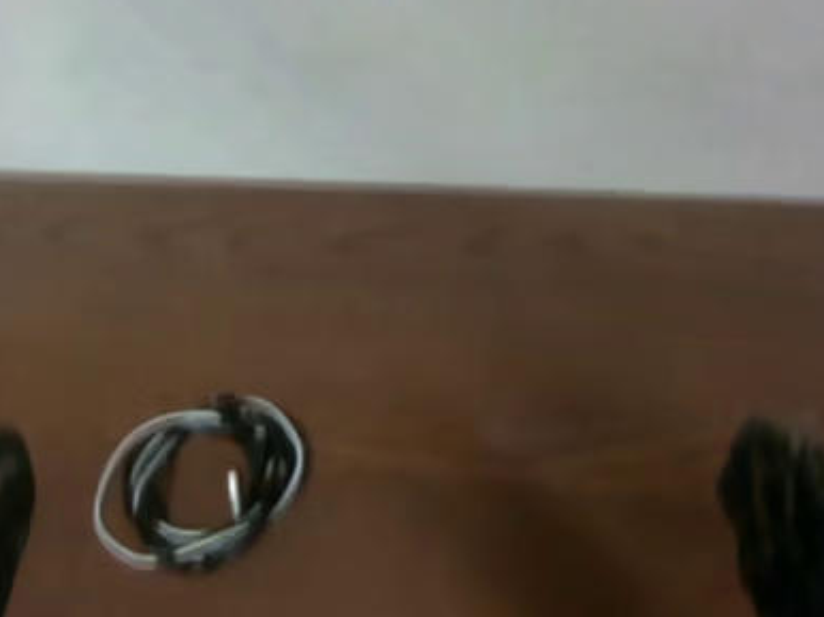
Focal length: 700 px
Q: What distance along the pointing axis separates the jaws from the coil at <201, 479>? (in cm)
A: 30.8 cm along the approach axis.
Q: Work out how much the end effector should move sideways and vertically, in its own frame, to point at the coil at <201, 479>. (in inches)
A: Move the gripper 4.7 in to the left and 11.7 in down.
